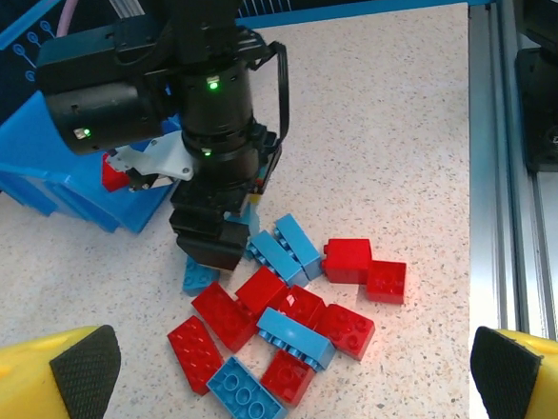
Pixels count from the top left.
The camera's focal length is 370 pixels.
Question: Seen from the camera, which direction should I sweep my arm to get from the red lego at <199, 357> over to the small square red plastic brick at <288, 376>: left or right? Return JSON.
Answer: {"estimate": "right"}

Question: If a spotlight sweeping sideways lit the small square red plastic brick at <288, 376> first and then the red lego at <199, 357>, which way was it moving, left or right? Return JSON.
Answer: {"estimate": "left"}

